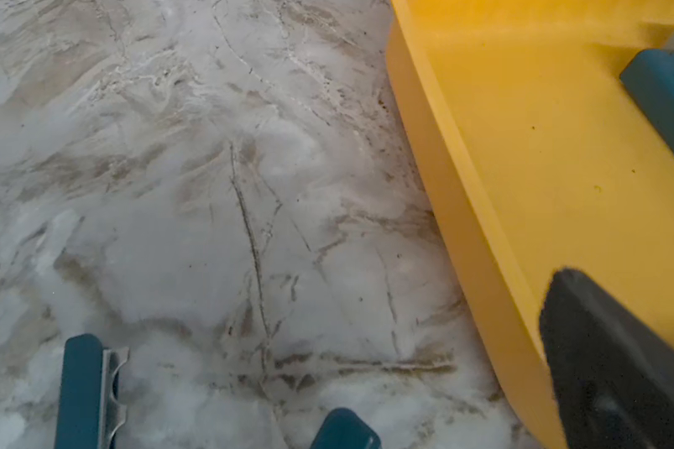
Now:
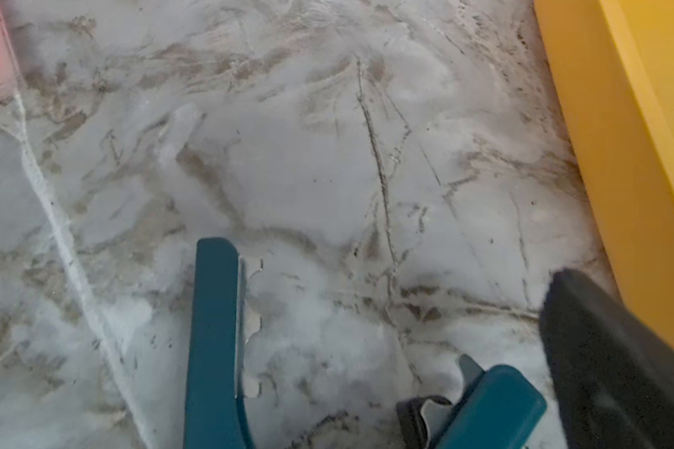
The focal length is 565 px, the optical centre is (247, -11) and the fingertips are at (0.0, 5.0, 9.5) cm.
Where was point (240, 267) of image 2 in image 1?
[107, 361]
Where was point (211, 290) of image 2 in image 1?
[75, 388]
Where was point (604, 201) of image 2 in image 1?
[453, 244]
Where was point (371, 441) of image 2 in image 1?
out of view
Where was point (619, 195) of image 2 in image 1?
[459, 238]
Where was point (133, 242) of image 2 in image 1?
[7, 356]
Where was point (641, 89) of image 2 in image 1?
[451, 137]
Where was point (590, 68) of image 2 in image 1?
[422, 123]
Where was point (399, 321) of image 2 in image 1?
[274, 394]
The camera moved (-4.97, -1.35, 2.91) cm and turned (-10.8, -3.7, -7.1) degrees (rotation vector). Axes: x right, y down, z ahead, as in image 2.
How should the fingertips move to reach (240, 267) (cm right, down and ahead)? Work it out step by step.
Same point in image 1: (107, 361)
Lens distortion: small
Without the rotation = (107, 361) rotated by (10.8, 3.7, 7.1) degrees = (122, 205)
Parallax in x = 122 - 240 = -118 px
Pixels from centre = 122 - 247 = -125 px
Depth = (focal length * move right - pixels from centre * move ahead) / parallax = (565 * (-4.97) - (-125) * 2.91) / (-118) = (-2808.05 - (-363.75)) / (-118) = -2444.3 / (-118) = 20.7 cm
Right of the camera ≈ -0.2 cm
Down from the camera ≈ 9.6 cm
From the fingertips = (right, down, depth) - fingertips = (-0.2, 9.6, 20.7) - (0.0, 5.0, 9.5) = (-0.2, 4.6, 11.2) cm
Between the fingers? no
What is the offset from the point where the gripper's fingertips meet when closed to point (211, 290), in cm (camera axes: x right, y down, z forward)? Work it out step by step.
Same point in image 1: (75, 388)
Lens distortion: small
Without the rotation = (75, 388) rotated by (10.8, 3.7, 7.1) degrees = (93, 222)
Parallax in x = 93 - 211 = -118 px
Pixels from centre = 93 - 247 = -154 px
Depth = (focal length * move right - pixels from centre * move ahead) / parallax = (565 * (-4.97) - (-154) * 2.91) / (-118) = (-2808.05 - (-448.14)) / (-118) = -2359.91 / (-118) = 20.0 cm
Right of the camera ≈ -1.2 cm
Down from the camera ≈ 9.9 cm
From the fingertips = (right, down, depth) - fingertips = (-1.2, 9.9, 20.0) - (0.0, 5.0, 9.5) = (-1.2, 4.9, 10.5) cm
Between the fingers? no
